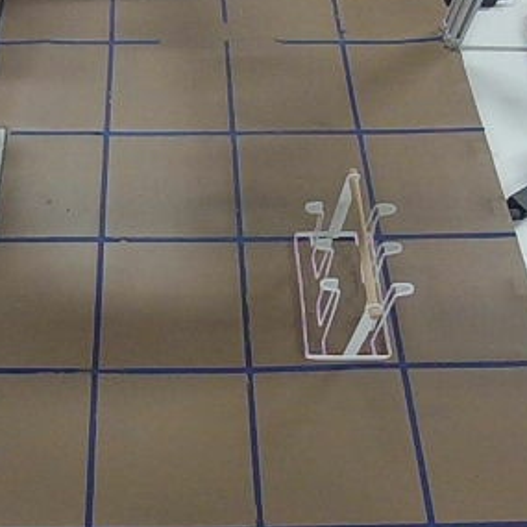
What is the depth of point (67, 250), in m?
1.175
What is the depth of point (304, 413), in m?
1.031
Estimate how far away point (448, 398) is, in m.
1.034
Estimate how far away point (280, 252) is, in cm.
116.5
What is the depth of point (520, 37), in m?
1.532
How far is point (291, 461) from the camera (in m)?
0.996
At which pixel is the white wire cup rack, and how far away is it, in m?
(344, 304), 1.114 m
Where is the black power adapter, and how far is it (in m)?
(526, 200), 1.285 m
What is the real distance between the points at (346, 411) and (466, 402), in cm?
18.3
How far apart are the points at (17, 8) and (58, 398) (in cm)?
89.3
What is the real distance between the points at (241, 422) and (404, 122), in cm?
67.8
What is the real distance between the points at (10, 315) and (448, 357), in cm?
70.1
